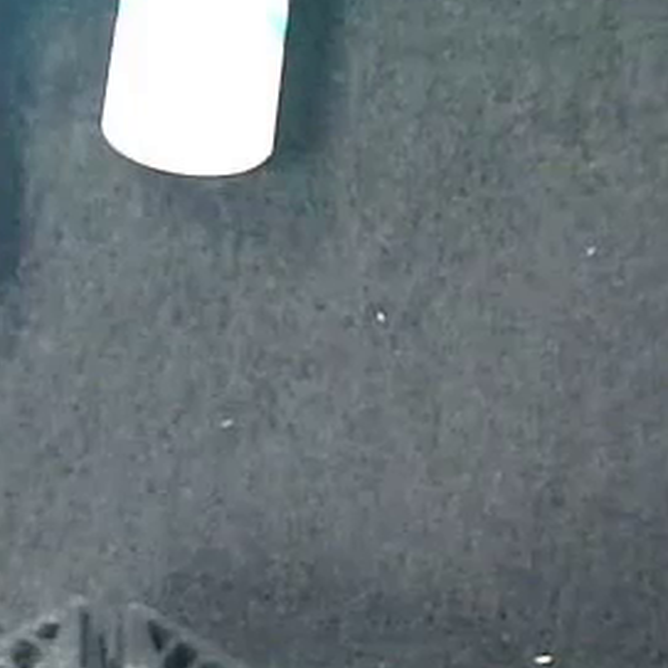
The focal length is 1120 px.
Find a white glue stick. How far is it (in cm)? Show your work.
Location: (193, 48)
Edge pixels: (116, 24), (285, 42)
Size in pixels = √((285 − 116)² + (42 − 24)²) = 170 px
Physical size ≈ 2.2 cm
Depth = focal length × physical size / size in pixels = 1120 × 2.2 / 170 = 14.5 cm
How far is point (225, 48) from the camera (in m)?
0.141
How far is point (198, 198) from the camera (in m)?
0.159
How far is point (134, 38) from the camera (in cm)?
14.3
